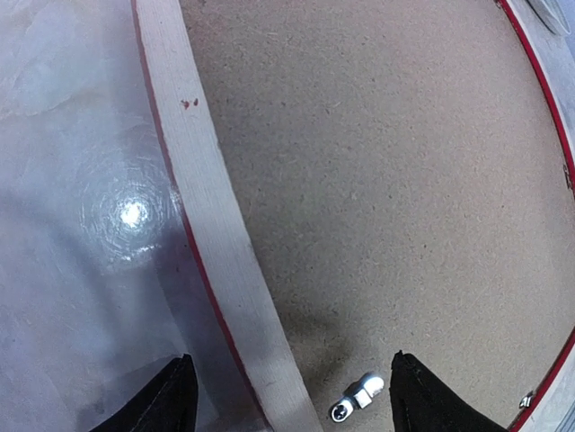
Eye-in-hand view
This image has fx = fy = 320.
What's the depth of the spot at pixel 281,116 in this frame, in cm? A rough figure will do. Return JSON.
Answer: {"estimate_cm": 11}
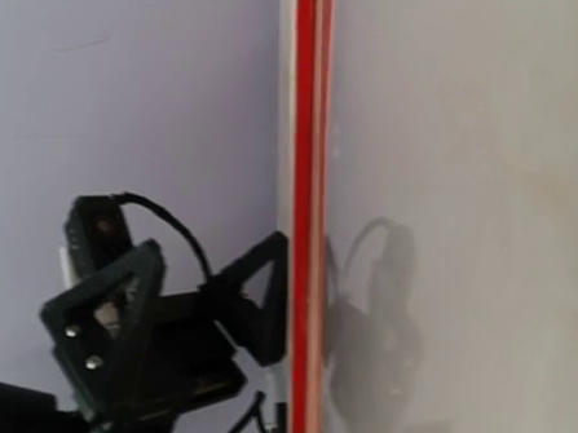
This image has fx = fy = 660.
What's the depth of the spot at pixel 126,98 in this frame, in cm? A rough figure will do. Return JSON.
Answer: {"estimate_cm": 56}
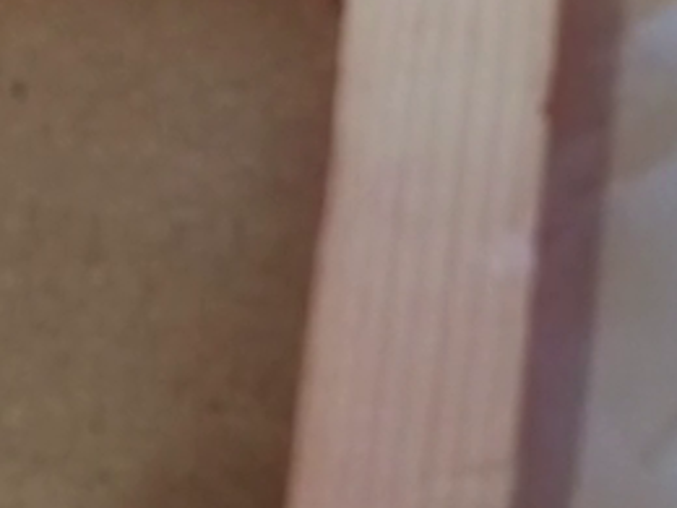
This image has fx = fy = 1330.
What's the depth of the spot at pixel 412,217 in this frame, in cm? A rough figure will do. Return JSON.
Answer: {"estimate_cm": 10}
